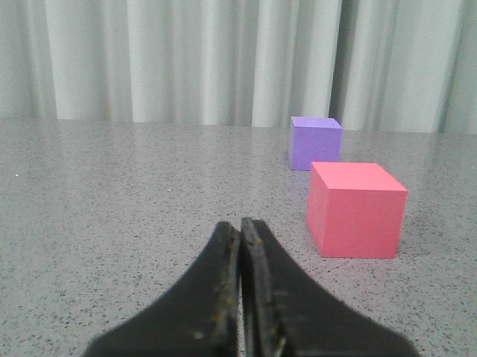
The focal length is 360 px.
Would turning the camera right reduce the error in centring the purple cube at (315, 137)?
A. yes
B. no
A. yes
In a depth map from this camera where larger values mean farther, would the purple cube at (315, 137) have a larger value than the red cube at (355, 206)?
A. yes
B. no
A. yes
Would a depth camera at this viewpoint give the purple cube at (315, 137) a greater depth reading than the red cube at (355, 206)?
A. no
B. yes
B. yes
